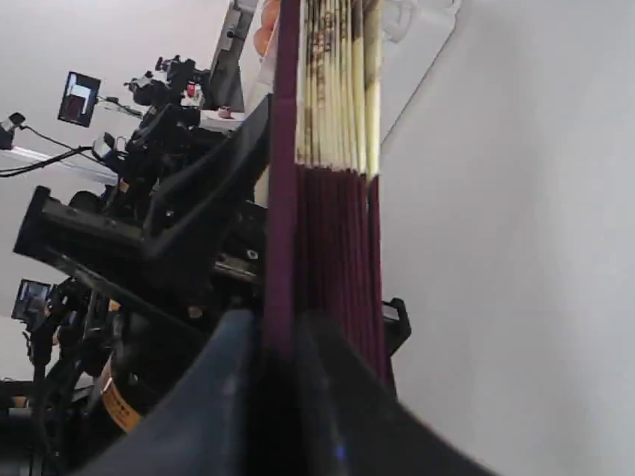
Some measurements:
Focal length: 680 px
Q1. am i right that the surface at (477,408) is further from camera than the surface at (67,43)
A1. nope

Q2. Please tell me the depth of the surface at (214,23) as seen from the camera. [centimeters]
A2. 355.3

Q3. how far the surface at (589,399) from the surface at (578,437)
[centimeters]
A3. 1.7

